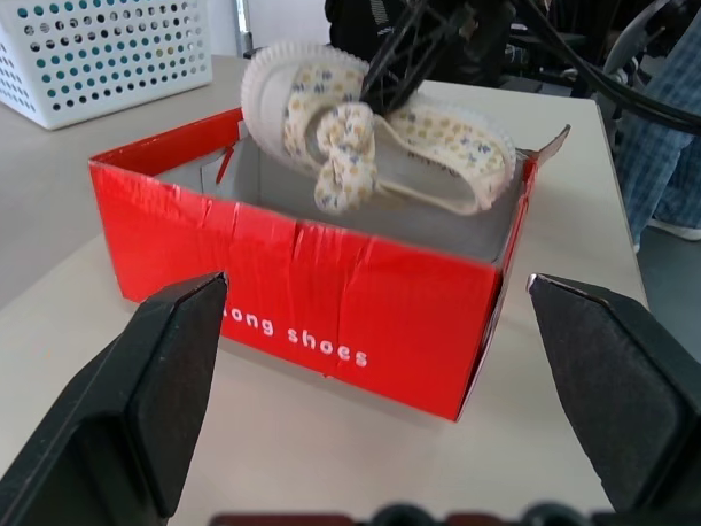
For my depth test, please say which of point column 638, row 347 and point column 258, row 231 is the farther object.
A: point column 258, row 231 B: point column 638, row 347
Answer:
A
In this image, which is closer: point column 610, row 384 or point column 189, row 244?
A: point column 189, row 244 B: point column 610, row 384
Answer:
B
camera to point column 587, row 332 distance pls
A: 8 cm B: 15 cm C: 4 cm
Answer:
A
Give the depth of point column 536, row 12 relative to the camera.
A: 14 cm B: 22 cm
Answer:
B
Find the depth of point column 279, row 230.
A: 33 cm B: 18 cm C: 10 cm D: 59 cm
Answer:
B
